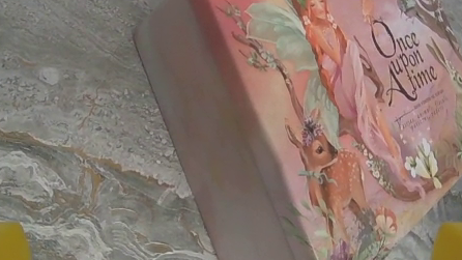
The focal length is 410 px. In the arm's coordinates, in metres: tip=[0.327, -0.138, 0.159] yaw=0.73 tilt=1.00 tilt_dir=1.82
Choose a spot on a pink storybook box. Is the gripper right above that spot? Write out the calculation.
Pink storybook box: pixel (333, 103)
Spot straight below the gripper: (62, 253)
Gap right in the picture ~ 0.109 m
Gap up in the picture ~ 0.077 m
Picture right, in the arm's axes = (cos(yaw), sin(yaw)) = (cos(0.73), sin(0.73)) = (0.745, 0.667)
Picture up, in the arm's axes = (-sin(yaw), cos(yaw)) = (-0.667, 0.745)
Move = gap right * picture right + gap up * picture up = 0.109 * (0.745, 0.667) + 0.077 * (-0.667, 0.745) = (0.030, 0.130) m
New position = tip + move = (0.327, -0.138) + (0.030, 0.130) = (0.357, -0.008) m
Length of the move = sqrt(0.030**2 + 0.130**2) = 0.133 m
Lined up (within 0.02 m)? 0.133 >= 0.02, so no
